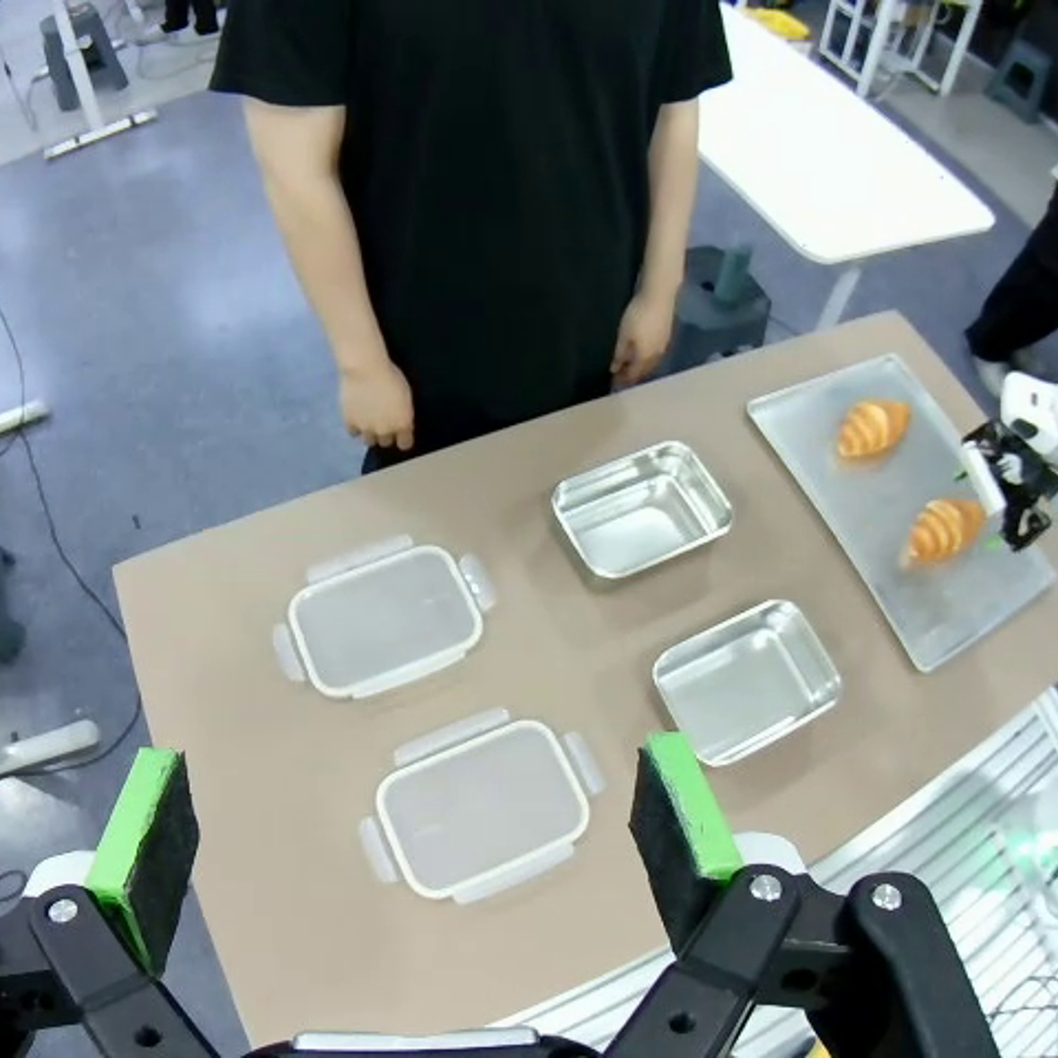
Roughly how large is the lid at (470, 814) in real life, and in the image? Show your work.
Actual size ≈ 19.0 cm
Opposite edges: (391, 849), (571, 772)
Size in the image = √((571 - 391)² + (849 - 772)²) = 196 px
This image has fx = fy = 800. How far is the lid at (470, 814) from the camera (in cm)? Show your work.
Distance = focal length · actual size / size in the image = 800 · 19.0 / 196 = 77.6 cm
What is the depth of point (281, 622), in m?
0.84
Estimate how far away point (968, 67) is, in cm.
345.8
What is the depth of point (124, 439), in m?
2.08
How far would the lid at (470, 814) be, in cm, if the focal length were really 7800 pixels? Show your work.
Distance = focal length · actual size / size in the image = 7800 · 19.0 / 196 = 756.1 cm
